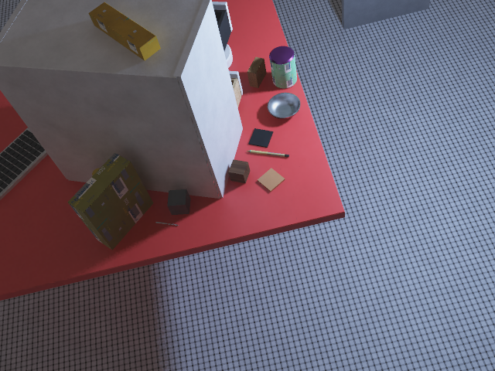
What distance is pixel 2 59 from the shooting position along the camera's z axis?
1.246 metres

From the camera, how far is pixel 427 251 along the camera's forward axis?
7.019 ft

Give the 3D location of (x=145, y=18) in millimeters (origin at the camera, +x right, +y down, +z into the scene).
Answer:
(-228, -371, 1250)

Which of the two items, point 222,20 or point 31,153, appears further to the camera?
point 31,153

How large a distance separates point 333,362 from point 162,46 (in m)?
1.292

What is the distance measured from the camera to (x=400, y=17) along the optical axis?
285.1cm

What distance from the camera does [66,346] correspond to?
7.029 ft

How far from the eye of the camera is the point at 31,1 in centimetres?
134.8

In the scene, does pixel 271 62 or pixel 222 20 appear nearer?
pixel 222 20

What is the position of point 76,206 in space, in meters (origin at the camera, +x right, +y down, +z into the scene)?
(-0.405, 0.050, 1.327)

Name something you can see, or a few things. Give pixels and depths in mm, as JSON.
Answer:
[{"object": "box", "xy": [257, 72], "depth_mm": 1673}]

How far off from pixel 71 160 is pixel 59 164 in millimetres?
58

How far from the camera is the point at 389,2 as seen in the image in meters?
2.772

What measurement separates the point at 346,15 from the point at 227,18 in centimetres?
148.2

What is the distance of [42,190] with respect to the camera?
162.3cm

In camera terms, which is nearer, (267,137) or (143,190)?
(143,190)

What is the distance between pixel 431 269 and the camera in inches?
82.60

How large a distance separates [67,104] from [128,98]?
0.172 m
